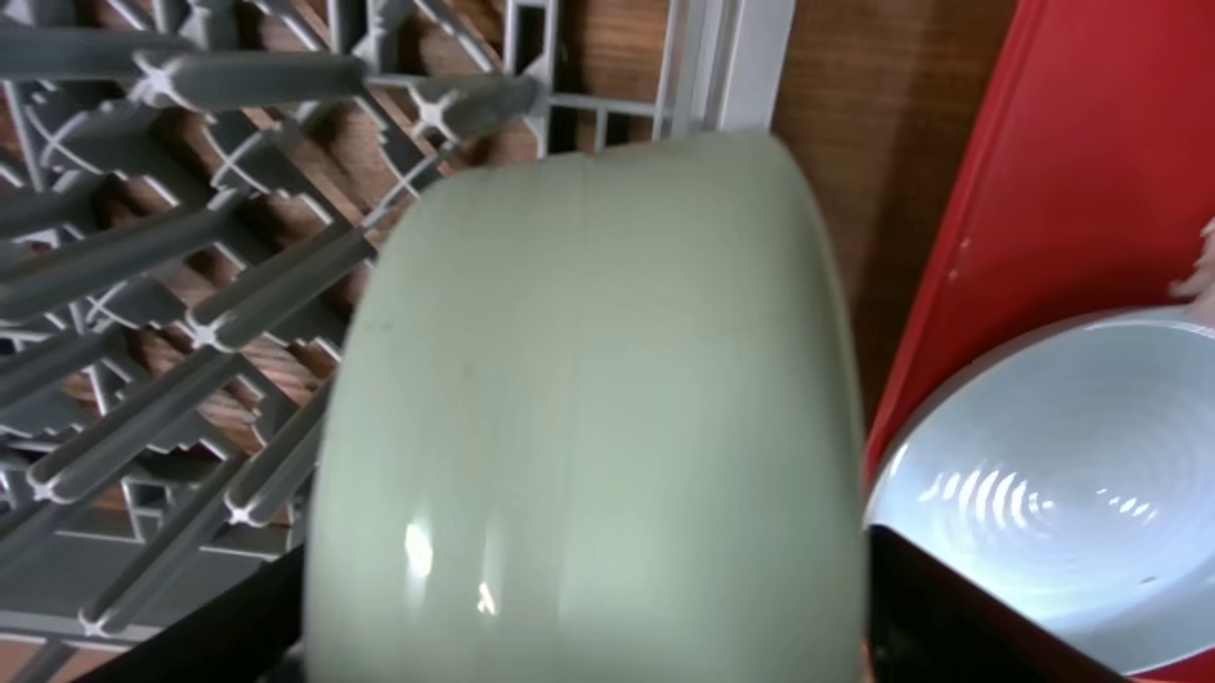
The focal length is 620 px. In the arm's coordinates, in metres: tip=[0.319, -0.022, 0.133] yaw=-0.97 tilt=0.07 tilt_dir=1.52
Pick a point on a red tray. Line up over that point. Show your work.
Red tray: at (1083, 205)
Spot straight below the gripper: (626, 281)
Error right in the picture ≈ 0.153 m
Error up in the picture ≈ 0.031 m
Picture right, in the arm's axes = (cos(yaw), sin(yaw)) = (cos(-0.97), sin(-0.97)) = (0.565, -0.825)
Picture up, in the arm's axes = (-sin(yaw), cos(yaw)) = (0.825, 0.565)
Move = error right × picture right + error up × picture up = 0.153 × (0.565, -0.825) + 0.031 × (0.825, 0.565) = (0.112, -0.109) m
Goal = tip + move = (0.319, -0.022) + (0.112, -0.109) = (0.431, -0.131) m
Distance to move = √(0.112² + (-0.109)²) = 0.156 m
Lined up already (within 0.02 m)? 0.156 ≥ 0.02, so no
